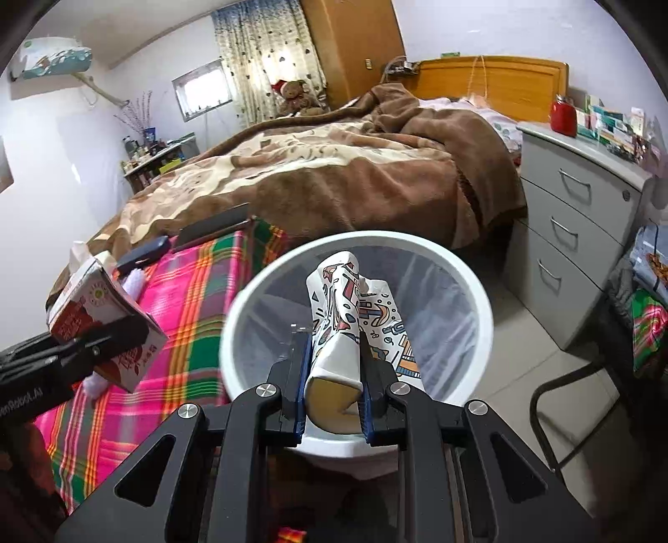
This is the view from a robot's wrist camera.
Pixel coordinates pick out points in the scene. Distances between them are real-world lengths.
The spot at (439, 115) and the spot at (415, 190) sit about 356 mm from each other.
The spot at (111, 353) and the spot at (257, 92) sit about 2665 mm from each other.
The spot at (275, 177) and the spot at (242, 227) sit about 289 mm from each other.
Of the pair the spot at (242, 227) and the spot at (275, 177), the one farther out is the spot at (275, 177).
